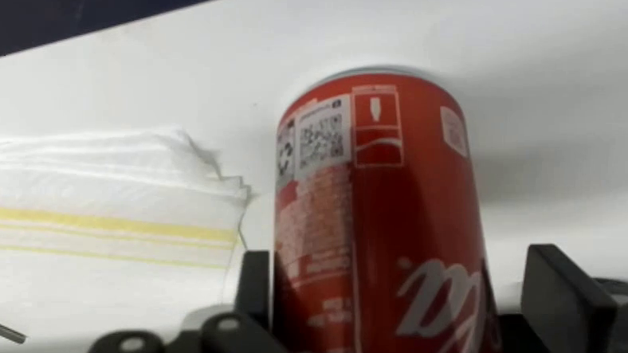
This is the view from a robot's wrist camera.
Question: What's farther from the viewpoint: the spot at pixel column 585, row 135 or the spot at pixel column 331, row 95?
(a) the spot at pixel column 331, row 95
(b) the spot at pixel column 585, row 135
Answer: (b) the spot at pixel column 585, row 135

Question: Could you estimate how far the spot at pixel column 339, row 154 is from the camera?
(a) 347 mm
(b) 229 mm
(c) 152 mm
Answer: (c) 152 mm

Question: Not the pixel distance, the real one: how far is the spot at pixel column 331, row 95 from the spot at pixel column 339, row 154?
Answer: 17 mm

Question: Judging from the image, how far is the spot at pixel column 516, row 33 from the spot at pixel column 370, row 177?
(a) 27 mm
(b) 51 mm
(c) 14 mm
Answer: (b) 51 mm

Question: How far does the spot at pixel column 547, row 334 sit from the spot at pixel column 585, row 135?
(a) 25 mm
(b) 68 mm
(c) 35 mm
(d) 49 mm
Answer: (b) 68 mm

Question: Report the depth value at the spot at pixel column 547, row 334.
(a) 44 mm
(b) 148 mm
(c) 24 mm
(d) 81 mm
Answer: (b) 148 mm

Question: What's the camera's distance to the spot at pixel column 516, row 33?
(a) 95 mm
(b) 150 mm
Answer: (b) 150 mm

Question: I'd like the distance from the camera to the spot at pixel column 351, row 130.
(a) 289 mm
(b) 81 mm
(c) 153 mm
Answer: (c) 153 mm

